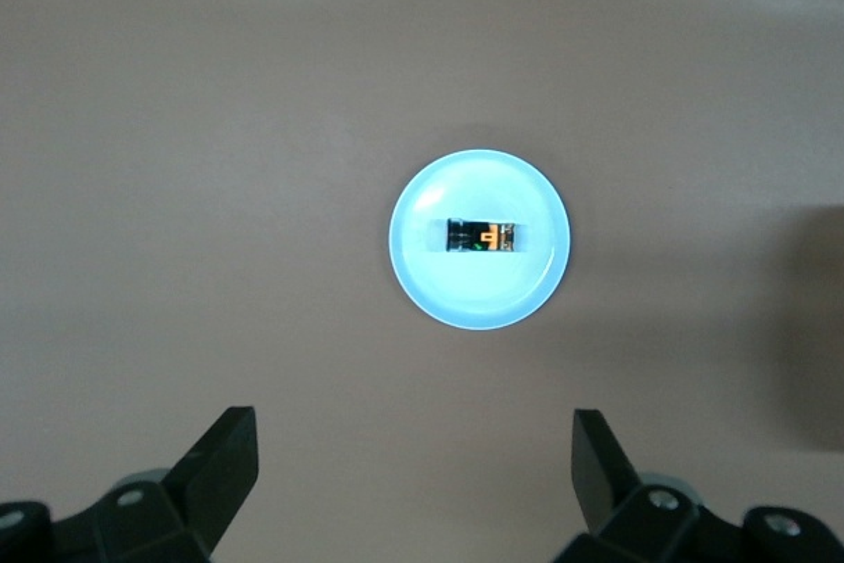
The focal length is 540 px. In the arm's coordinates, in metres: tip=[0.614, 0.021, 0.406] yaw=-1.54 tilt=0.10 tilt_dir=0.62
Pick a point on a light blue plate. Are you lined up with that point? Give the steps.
Light blue plate: at (473, 289)
Spot straight below the gripper: (460, 293)
Offset right in the image ≈ 0.013 m
Offset up in the image ≈ 0.004 m
Image right, in the arm's axes = (cos(yaw), sin(yaw)) = (cos(-1.54), sin(-1.54)) = (0.031, -1.000)
Image up, in the arm's axes = (-sin(yaw), cos(yaw)) = (1.000, 0.031)
Move = offset right × image right + offset up × image up = 0.013 × (0.031, -1.000) + 0.004 × (1.000, 0.031) = (0.004, -0.013) m
Goal = tip + move = (0.614, 0.021) + (0.004, -0.013) = (0.618, 0.008) m
Length of the move = √(0.004² + (-0.013)²) = 0.014 m
Lined up (within 0.02 m)? 0.014 < 0.02, so yes
